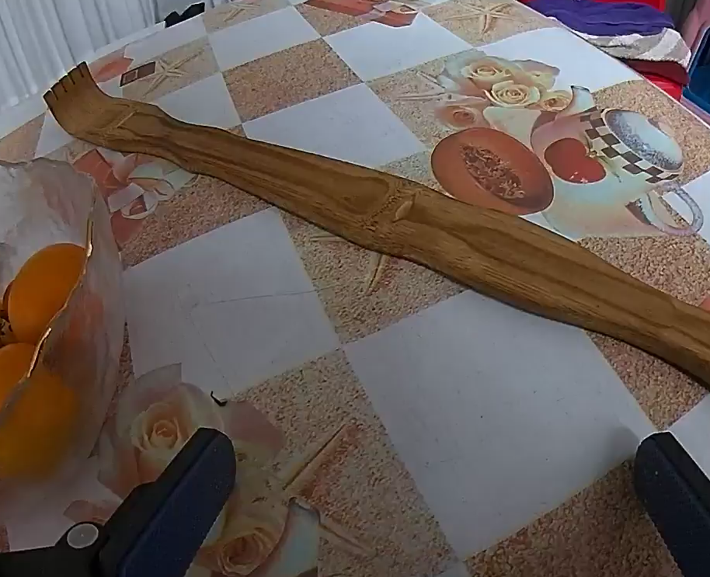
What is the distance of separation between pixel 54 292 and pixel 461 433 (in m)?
0.119

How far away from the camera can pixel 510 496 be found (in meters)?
0.102

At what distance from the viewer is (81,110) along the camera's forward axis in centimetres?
24.5

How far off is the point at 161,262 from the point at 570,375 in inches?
5.54

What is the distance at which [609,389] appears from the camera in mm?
114

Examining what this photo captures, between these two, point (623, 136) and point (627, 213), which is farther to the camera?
point (623, 136)

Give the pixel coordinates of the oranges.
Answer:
(1, 356)

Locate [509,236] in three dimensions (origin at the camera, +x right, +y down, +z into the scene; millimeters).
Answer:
(46, -16, 138)

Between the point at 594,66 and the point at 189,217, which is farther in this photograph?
the point at 594,66

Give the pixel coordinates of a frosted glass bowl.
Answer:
[63, 201]

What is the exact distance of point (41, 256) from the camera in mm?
123

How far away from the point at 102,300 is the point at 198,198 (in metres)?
0.083

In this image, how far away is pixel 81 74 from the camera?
242mm

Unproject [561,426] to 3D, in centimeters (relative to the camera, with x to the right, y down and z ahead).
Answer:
(5.2, 3.6, 11.0)

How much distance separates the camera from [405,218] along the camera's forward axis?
0.148 meters

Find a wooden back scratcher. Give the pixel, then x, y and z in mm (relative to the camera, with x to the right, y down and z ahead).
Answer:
[467,240], at (33, -14, 139)

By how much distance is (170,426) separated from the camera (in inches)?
4.94

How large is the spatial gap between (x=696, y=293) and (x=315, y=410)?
123 mm

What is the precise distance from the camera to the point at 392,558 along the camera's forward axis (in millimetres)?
98

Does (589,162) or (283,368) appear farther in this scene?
(589,162)
